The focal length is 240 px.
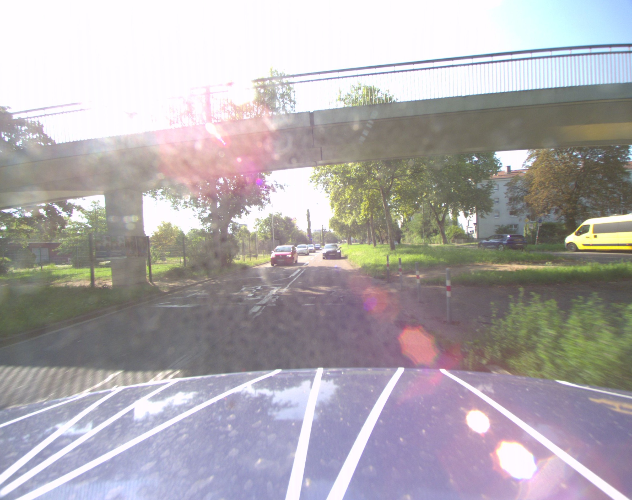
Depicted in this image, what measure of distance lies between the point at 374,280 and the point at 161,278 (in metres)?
10.0

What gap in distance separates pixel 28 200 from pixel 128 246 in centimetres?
510

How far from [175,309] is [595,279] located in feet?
39.9

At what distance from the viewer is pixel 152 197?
13198 mm

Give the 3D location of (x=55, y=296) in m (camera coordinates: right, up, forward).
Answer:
(-7.13, -1.27, 6.69)

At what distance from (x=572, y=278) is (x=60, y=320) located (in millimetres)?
14417

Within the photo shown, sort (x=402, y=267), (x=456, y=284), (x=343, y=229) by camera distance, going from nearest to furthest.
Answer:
1. (x=456, y=284)
2. (x=402, y=267)
3. (x=343, y=229)

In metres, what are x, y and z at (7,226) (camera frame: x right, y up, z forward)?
(-18.95, 1.46, 15.04)

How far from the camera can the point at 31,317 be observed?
5.15 m

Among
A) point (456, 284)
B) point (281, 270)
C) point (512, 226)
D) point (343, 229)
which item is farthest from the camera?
point (343, 229)

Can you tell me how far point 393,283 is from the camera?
1045 centimetres

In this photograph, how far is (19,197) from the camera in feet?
31.1

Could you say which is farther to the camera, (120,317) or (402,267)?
(402,267)

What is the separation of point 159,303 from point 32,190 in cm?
752

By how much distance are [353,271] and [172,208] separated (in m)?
14.1

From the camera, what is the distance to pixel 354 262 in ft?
65.6

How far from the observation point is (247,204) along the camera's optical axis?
14.6m

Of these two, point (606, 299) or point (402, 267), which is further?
point (402, 267)

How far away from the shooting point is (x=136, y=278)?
1000 centimetres

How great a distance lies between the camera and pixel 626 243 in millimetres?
14214

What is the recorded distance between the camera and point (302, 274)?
513 inches

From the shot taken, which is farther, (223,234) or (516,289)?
(223,234)

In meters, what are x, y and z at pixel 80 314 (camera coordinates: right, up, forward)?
(-5.40, -1.49, 5.60)
